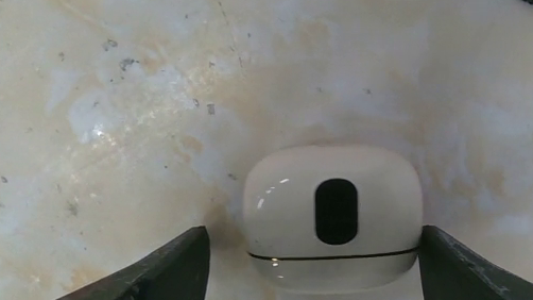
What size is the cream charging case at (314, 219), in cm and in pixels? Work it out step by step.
Real size ≈ 5.4 cm
Opposite edges: (243, 219), (422, 219)
Size in the image = 422 − 243 = 179 px
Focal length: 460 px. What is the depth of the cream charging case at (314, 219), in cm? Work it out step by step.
Distance from the camera = focal length × real size ÷ size in the image = 460 × 5.4 ÷ 179 = 13.9 cm
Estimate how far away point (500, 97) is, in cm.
14.8
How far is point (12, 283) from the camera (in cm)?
15.1
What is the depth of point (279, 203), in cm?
13.4
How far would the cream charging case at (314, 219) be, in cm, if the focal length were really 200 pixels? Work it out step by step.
Distance from the camera = focal length × real size ÷ size in the image = 200 × 5.4 ÷ 179 = 6.0 cm
